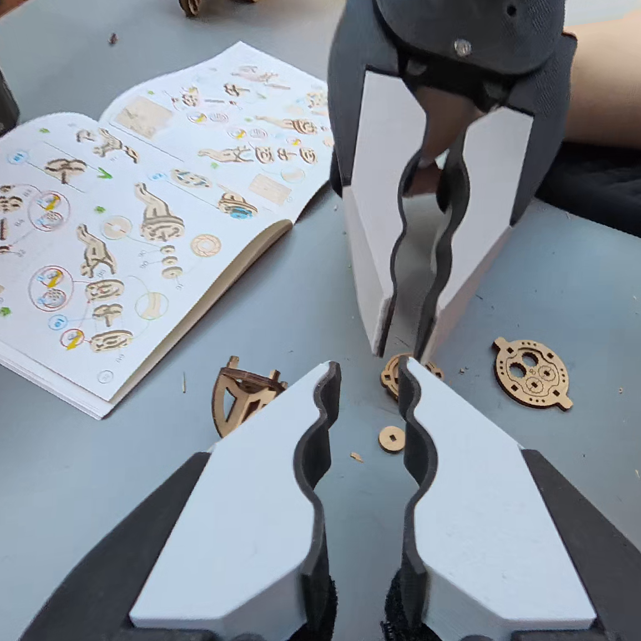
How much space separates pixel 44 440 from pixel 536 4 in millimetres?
253

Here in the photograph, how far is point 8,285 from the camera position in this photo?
23.3 cm

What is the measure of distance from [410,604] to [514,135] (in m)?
0.17

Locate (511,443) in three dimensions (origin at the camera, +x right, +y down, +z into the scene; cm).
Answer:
(4.2, 2.7, 8.9)

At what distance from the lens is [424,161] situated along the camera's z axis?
0.723ft

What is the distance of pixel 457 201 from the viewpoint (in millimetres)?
190

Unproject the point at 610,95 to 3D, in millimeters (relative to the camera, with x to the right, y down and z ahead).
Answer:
(198, -145, 311)

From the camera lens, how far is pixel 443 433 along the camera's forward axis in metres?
0.09

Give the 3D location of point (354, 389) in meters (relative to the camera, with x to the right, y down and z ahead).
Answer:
(0.019, 0.036, 0.217)

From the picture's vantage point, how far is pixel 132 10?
16.63 inches

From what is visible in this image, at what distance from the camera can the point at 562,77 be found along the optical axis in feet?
0.60

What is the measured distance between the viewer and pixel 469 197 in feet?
0.59

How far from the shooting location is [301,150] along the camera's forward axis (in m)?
0.32

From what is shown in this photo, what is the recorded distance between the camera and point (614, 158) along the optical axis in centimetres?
33.9
